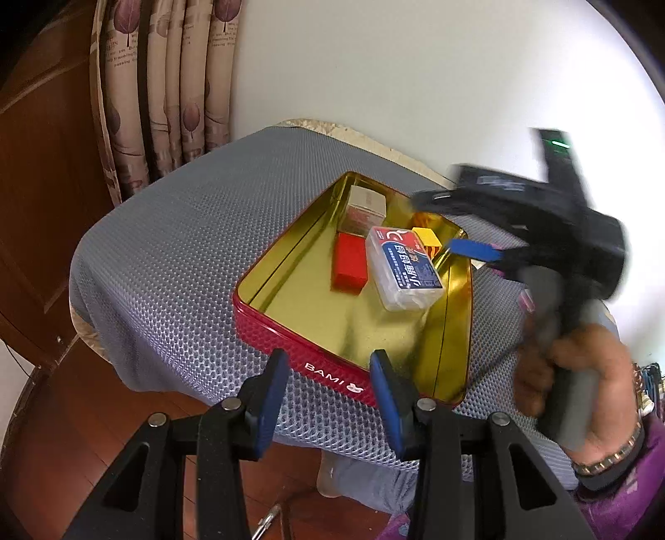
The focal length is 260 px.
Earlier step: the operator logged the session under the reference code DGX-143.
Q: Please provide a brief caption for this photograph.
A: Gripper facing a tray of small items
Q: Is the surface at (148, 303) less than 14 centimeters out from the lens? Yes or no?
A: No.
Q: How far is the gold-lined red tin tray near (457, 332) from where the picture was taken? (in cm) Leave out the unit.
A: 21.0
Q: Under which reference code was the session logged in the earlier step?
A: The session was logged under the reference code DGX-143.
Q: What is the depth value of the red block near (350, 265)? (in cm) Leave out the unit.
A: 24.8
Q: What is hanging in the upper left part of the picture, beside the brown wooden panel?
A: A patterned curtain
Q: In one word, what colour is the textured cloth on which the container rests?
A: Grey
